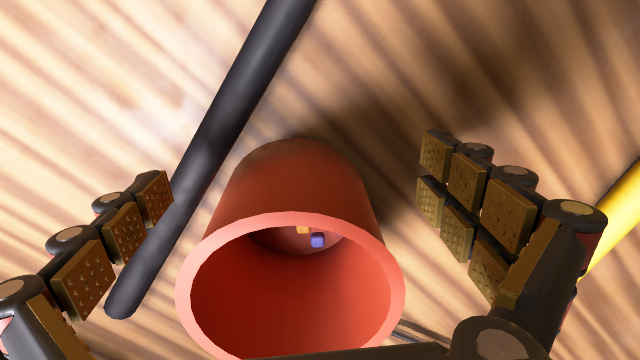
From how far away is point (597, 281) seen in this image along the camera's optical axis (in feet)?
0.970

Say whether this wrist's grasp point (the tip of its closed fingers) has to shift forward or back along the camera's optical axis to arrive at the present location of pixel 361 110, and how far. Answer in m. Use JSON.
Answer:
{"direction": "forward", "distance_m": 0.042}

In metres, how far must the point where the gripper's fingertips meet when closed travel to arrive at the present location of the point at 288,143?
0.042

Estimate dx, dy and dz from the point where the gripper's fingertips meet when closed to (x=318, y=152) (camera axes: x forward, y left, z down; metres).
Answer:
(0.028, -0.011, -0.015)

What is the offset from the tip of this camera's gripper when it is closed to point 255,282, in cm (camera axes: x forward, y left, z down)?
(4.7, 3.2, 7.3)

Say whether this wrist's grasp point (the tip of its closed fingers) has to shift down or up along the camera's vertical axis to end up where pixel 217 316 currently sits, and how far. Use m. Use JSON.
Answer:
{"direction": "down", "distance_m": 0.077}

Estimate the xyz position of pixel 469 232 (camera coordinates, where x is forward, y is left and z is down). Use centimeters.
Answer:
(12.7, -6.1, 2.1)

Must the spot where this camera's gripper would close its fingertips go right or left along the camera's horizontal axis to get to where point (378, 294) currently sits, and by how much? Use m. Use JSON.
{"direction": "right", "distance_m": 0.045}

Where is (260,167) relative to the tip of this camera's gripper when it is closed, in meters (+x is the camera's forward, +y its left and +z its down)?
(0.009, 0.021, -0.005)

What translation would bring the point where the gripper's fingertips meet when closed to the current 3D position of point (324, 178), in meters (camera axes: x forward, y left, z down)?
(-0.003, -0.015, 0.001)

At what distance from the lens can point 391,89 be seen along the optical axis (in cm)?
20.5

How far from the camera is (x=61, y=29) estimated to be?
0.591 ft

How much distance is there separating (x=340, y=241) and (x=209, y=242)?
0.134 m

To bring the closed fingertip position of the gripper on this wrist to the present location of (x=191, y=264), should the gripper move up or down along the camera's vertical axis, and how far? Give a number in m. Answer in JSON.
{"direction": "down", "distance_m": 0.039}

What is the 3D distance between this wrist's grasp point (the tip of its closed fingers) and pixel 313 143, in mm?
46

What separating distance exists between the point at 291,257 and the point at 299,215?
0.134 metres

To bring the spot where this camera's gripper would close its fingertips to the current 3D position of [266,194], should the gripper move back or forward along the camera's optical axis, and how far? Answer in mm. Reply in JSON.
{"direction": "back", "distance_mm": 22}

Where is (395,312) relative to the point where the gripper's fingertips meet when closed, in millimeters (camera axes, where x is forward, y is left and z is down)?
(-12, -50, 68)

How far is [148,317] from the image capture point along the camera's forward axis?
0.952 ft

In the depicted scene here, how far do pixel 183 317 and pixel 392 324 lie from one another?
0.340ft
